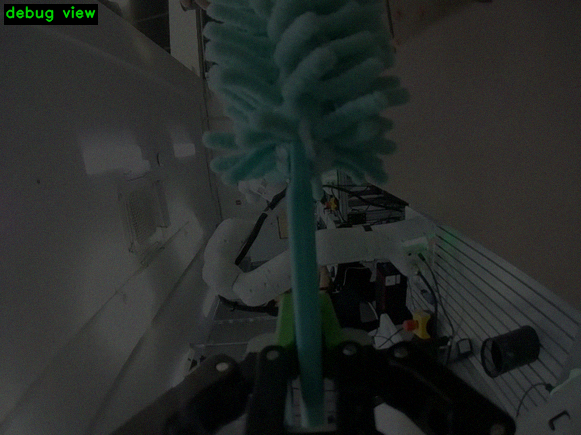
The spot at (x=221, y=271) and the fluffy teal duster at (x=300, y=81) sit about 93.2 centimeters from each other.
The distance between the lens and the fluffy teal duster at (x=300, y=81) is 11.1 centimeters.
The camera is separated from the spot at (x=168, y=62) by 407.9 centimeters.
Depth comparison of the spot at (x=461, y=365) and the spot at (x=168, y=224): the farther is the spot at (x=168, y=224).
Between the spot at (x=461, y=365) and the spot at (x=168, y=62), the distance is 484.3 centimeters.
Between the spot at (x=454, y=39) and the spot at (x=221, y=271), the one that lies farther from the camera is the spot at (x=221, y=271).
